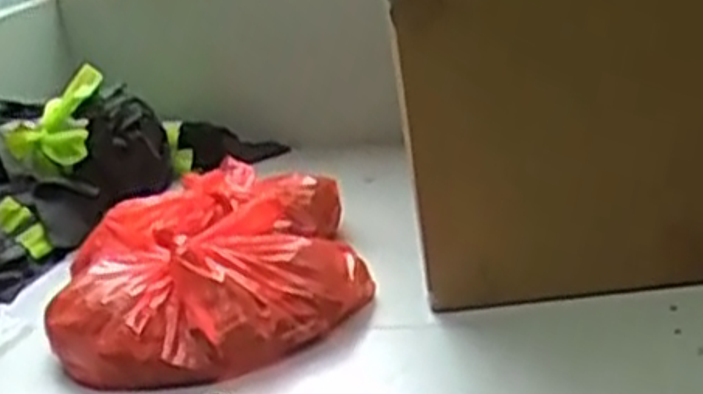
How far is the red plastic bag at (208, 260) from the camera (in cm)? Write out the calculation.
Edge pixels: (46, 337), (342, 216)
Real span: about 31.7 cm
Apparent span = sqrt((342 - 46)^2 + (337 - 216)^2) = 320 px
Focal length: about 1060 px
Depth = focal length * real span / apparent span = 1060 * 31.7 / 320 = 105.0 cm
